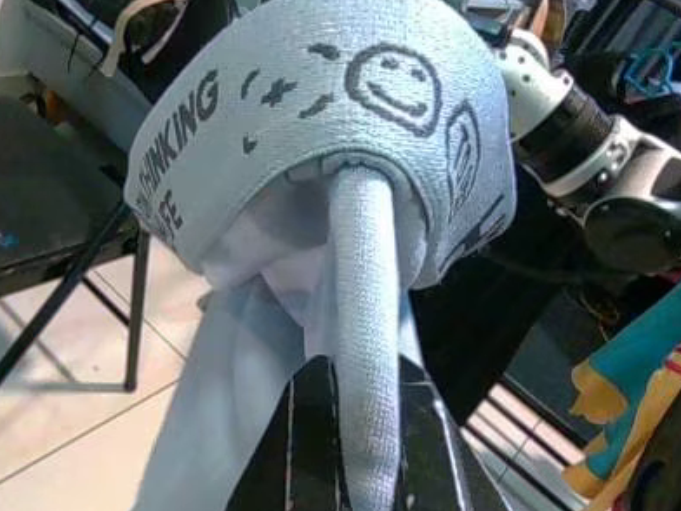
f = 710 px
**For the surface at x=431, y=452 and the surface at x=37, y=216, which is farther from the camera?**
surface at x=37, y=216

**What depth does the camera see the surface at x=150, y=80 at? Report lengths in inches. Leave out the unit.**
37.0

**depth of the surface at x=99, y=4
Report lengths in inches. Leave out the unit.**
34.9

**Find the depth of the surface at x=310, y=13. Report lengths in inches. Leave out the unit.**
4.8

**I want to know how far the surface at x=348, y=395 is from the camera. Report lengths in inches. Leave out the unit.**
3.1

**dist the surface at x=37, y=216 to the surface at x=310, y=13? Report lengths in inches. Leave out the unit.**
34.5

